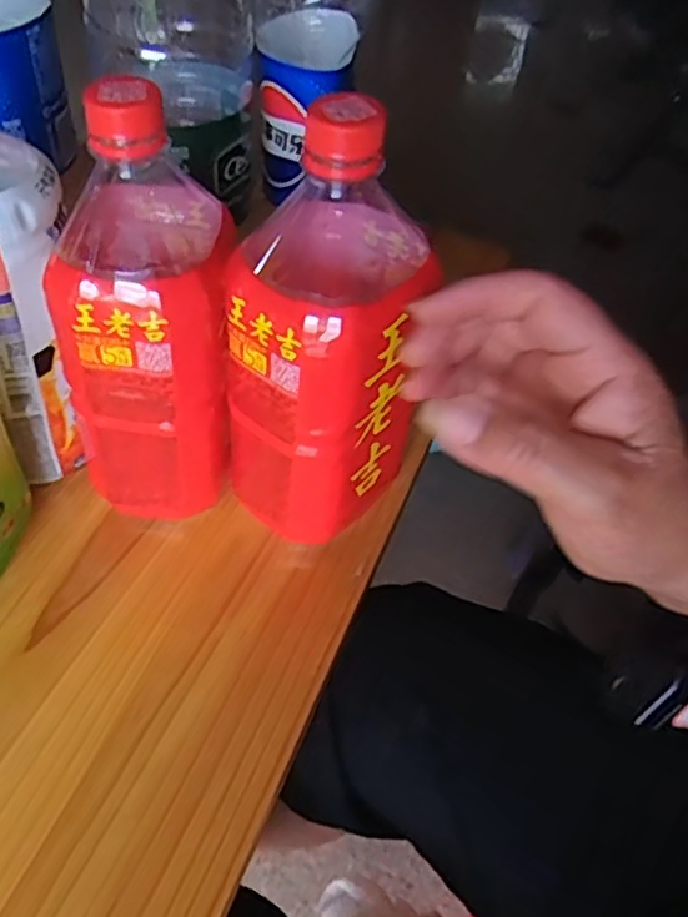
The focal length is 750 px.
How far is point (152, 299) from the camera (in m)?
0.324
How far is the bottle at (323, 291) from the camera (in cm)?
35.0
